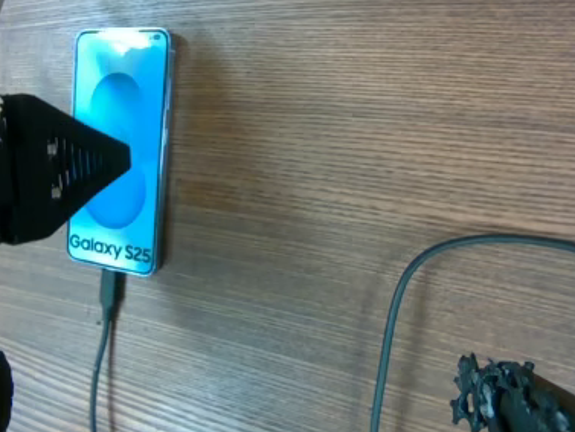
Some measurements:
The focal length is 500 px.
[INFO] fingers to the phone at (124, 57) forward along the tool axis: 23.3 cm
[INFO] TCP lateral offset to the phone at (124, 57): 7.7 cm to the left
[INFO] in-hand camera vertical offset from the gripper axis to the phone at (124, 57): 2.8 cm up
